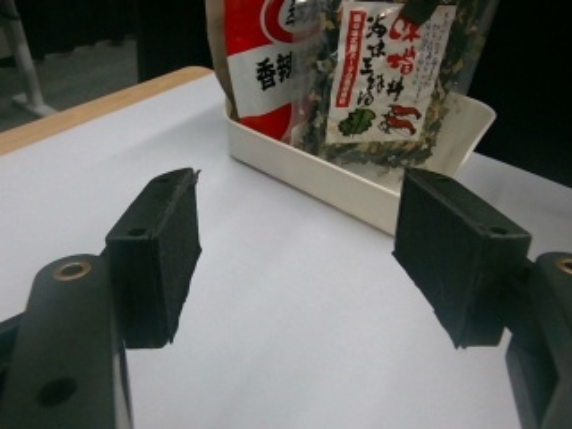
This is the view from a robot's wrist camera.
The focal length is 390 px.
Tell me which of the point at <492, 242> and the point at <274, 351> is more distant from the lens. I'd go with the point at <274, 351>.
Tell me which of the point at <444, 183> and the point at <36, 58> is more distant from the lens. I'd go with the point at <36, 58>.
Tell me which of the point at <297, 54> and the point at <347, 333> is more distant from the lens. I'd go with the point at <297, 54>.
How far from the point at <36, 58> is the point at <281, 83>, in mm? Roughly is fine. Roughly 2233 mm.
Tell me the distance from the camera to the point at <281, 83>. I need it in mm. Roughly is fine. It's 374 mm away.
